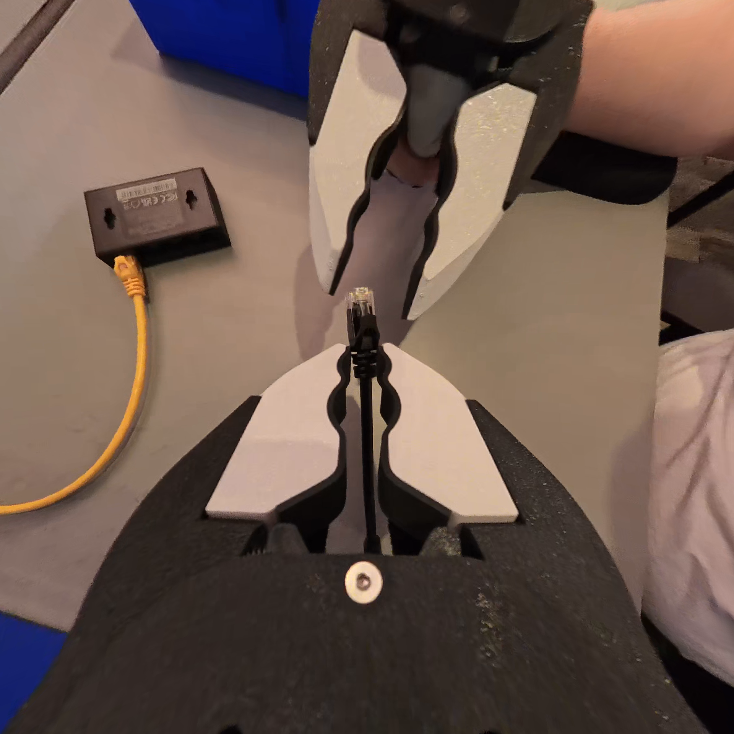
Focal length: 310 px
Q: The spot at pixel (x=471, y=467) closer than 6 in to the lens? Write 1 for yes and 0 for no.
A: 1
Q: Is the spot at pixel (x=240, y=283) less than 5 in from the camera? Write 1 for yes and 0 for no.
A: 0
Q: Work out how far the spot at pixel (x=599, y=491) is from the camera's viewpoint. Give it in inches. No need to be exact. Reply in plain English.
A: The z-distance from the camera to the spot at pixel (x=599, y=491) is 9 in.
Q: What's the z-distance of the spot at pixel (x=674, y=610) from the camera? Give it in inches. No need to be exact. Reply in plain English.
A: Relative to the camera, the spot at pixel (x=674, y=610) sits at a depth of 10 in.
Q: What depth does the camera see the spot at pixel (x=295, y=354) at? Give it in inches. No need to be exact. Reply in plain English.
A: The range from the camera to the spot at pixel (x=295, y=354) is 9 in.
